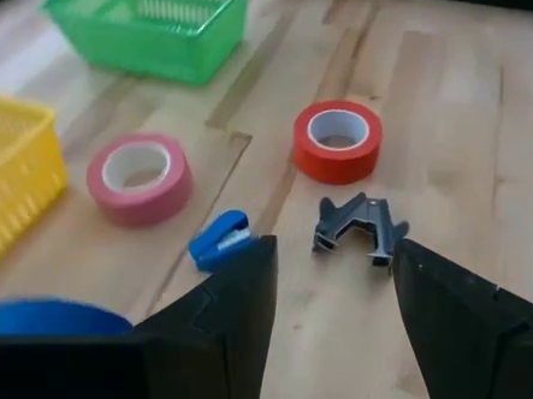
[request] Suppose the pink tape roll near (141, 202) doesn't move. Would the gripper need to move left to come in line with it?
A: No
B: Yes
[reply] B
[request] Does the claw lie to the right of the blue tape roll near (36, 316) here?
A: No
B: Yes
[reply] B
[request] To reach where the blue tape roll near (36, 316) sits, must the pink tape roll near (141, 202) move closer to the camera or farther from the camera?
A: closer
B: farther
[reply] A
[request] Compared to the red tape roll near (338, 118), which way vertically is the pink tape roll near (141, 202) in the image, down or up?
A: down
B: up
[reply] A
